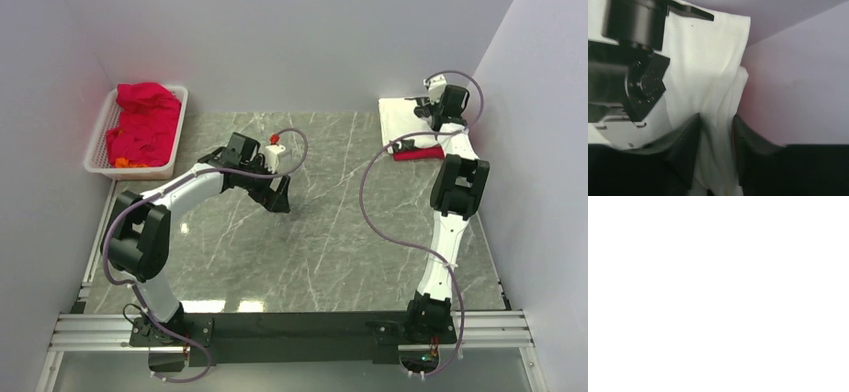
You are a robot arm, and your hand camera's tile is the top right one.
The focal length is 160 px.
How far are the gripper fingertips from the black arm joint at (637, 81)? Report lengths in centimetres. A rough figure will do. About 7cm
